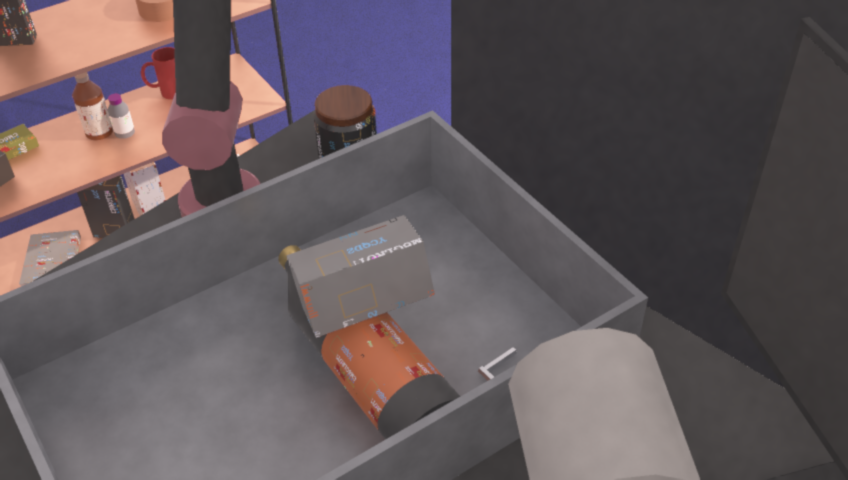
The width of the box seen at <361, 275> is 9 centimeters.
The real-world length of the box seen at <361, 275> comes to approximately 14 centimeters.
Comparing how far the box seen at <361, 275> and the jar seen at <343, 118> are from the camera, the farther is the jar.
